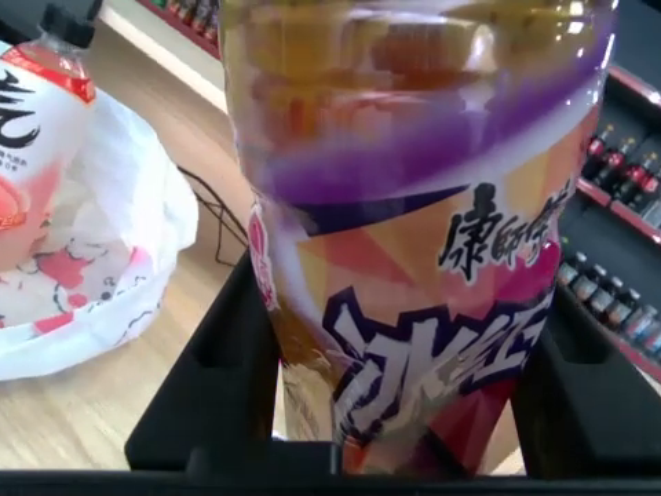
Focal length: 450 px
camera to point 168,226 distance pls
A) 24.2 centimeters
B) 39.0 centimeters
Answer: B) 39.0 centimeters
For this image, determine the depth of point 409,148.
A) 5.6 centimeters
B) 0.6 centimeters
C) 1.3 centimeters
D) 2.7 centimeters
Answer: A) 5.6 centimeters
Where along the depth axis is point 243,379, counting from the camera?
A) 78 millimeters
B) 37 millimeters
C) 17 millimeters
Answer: A) 78 millimeters
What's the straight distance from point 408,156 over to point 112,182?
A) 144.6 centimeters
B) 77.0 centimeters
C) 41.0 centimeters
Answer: C) 41.0 centimeters
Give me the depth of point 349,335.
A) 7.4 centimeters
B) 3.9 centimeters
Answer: A) 7.4 centimeters
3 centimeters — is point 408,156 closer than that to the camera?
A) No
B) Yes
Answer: A) No
